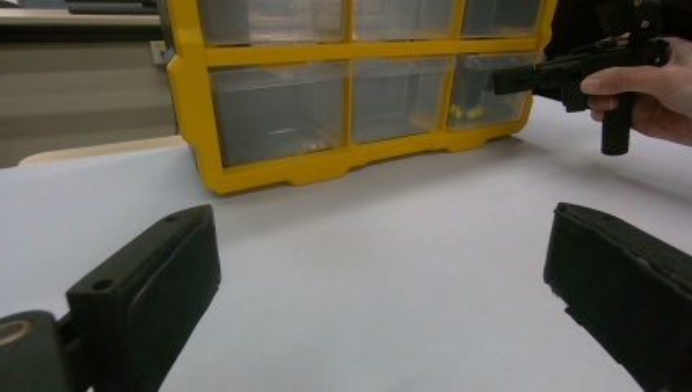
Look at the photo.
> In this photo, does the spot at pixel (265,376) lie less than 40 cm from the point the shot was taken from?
Yep
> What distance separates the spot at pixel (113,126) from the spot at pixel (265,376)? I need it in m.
1.360 m
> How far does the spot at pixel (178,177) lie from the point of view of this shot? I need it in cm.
33.6 cm
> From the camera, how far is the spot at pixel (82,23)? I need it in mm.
1071 mm
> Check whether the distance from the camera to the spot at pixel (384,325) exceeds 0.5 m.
Nope
